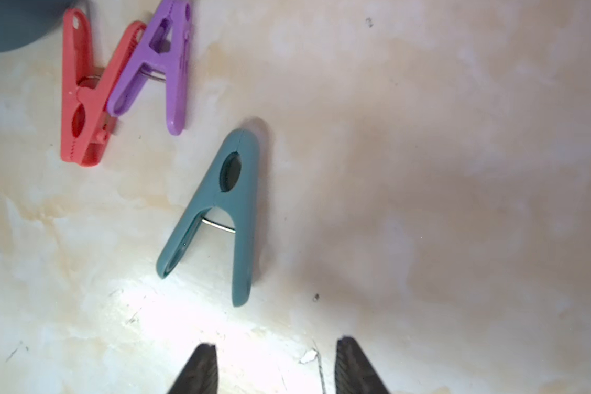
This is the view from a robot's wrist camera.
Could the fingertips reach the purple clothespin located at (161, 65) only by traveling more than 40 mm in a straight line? yes
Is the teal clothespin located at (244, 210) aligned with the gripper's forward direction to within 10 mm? no
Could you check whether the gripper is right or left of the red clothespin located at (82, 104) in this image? right
